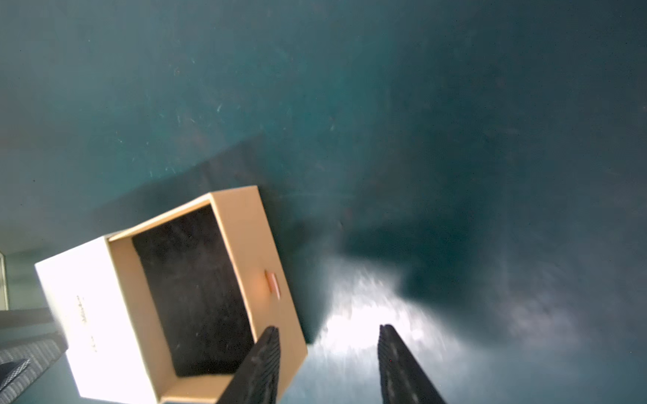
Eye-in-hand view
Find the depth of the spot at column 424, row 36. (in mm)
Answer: 98 mm
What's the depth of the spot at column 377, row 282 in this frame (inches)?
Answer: 4.7 in
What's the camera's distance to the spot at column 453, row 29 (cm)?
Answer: 9.4 cm
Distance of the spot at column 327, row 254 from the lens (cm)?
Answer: 12.6 cm
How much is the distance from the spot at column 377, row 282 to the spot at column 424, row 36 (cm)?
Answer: 9.9 cm
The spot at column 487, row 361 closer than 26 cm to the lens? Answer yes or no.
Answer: yes
